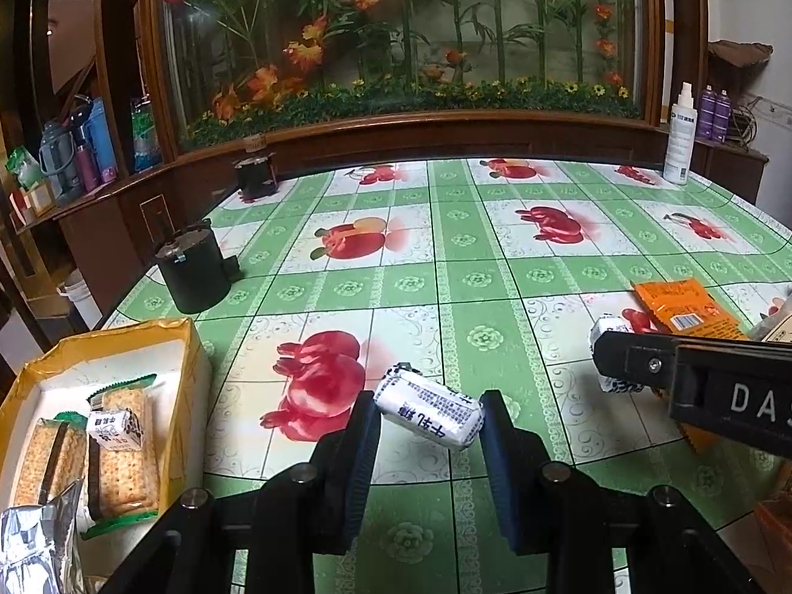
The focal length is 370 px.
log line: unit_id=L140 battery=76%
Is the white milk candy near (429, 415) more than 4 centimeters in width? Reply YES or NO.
NO
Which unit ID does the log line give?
L140
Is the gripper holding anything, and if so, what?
A small white wrapped candy
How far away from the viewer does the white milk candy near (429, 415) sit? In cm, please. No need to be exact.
11
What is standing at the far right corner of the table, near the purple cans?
It is a white spray bottle.
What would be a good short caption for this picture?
Gripper at work over a fruit-patterned tablecloth
